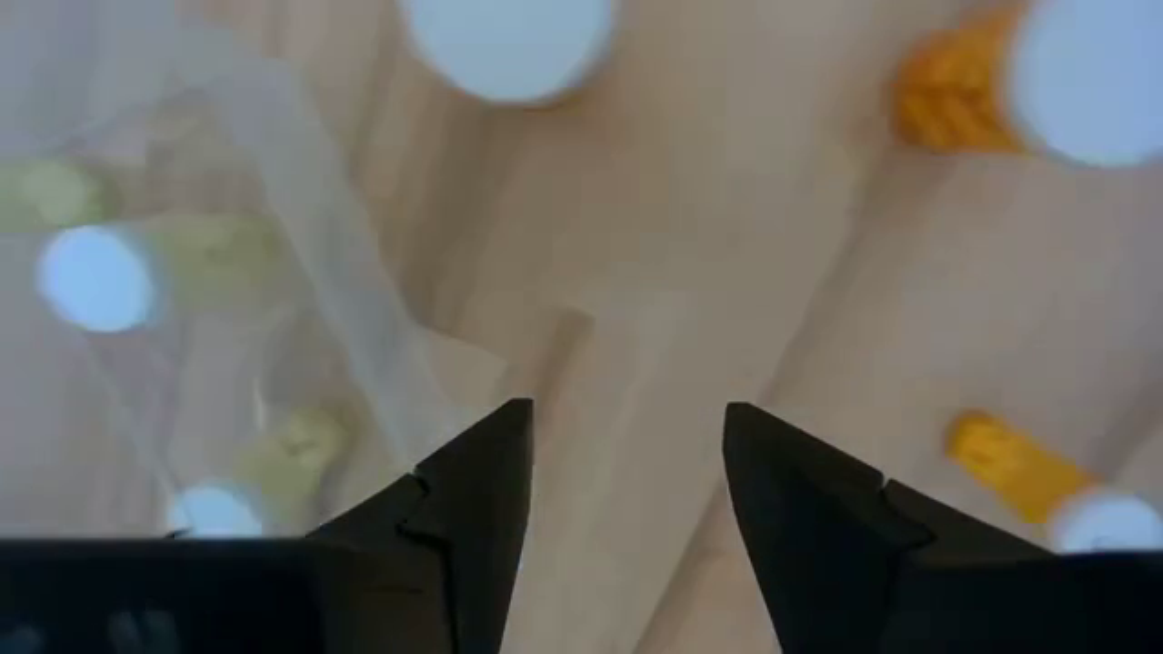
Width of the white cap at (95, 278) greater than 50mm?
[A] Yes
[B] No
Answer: [B]
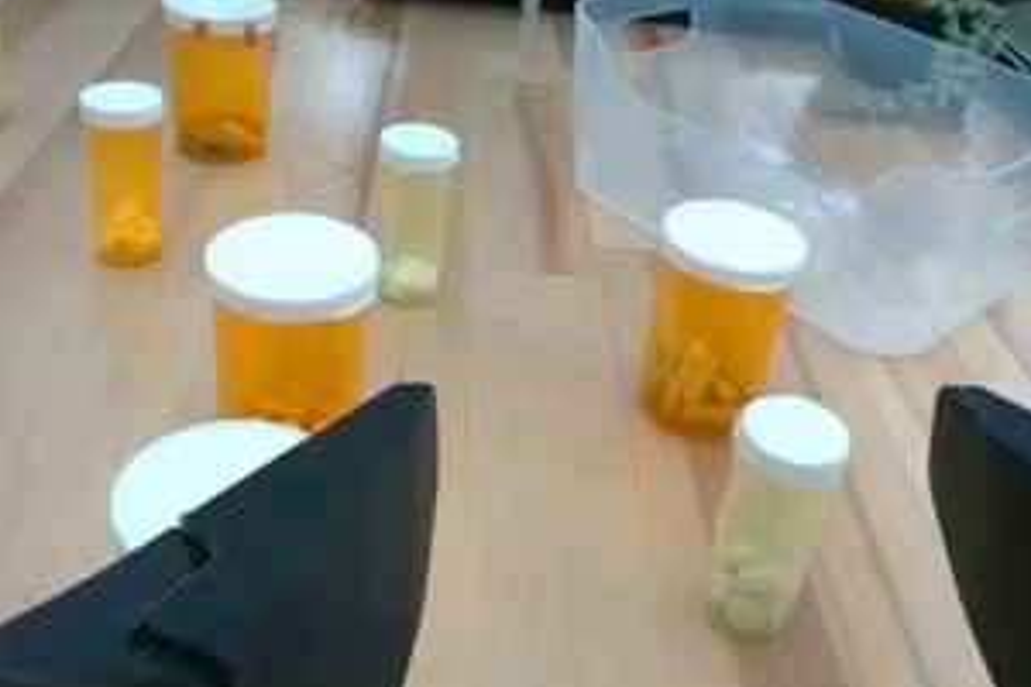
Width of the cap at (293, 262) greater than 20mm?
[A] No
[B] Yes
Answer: [B]
